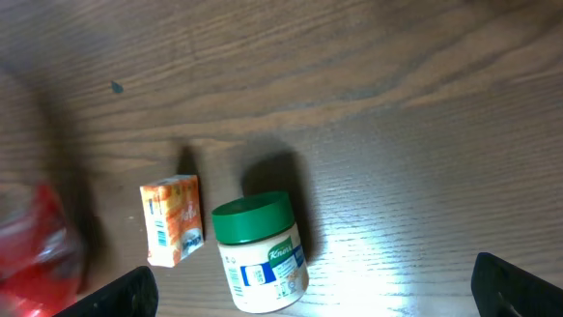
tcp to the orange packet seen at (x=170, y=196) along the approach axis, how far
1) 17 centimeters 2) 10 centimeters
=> 1)
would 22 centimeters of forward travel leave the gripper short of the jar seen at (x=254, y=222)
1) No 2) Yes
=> 1)
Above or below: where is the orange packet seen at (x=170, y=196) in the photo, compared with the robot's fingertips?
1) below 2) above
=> 2)
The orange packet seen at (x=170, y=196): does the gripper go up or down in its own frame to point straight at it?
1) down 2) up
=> 1)
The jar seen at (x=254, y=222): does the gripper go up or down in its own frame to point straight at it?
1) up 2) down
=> 2)
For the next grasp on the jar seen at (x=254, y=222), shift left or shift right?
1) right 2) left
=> 2)
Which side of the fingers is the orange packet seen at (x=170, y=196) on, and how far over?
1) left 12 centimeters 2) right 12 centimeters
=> 1)
